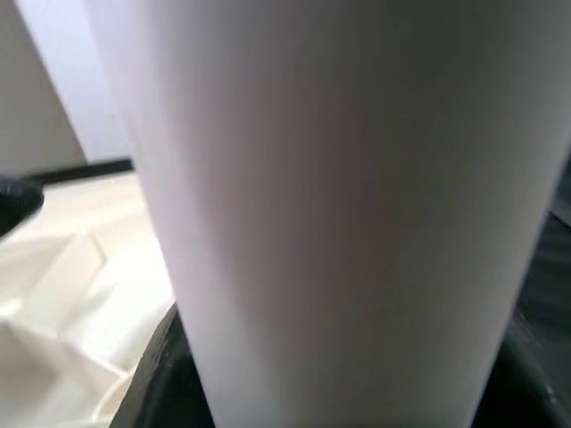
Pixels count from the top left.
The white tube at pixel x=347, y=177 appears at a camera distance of 4.1 cm.
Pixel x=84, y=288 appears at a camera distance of 20.7 cm.
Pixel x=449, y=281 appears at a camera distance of 4.9 cm.
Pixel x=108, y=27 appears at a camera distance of 4.3 cm.
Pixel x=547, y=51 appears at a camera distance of 3.8 cm.
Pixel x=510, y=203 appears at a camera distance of 4.7 cm.
